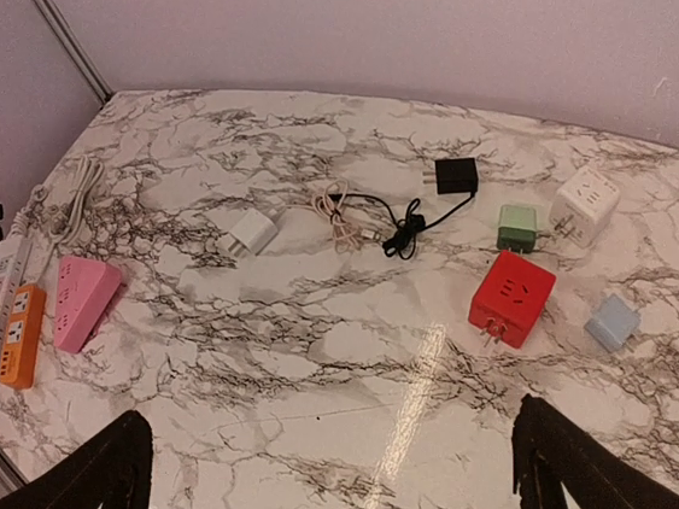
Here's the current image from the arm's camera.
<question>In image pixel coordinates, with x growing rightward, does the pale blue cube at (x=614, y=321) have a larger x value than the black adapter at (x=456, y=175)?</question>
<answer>yes</answer>
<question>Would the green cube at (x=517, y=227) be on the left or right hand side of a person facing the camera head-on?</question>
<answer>left</answer>
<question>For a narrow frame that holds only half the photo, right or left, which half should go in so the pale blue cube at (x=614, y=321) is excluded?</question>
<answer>left</answer>
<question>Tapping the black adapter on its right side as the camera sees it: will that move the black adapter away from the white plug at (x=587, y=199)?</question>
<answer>yes</answer>
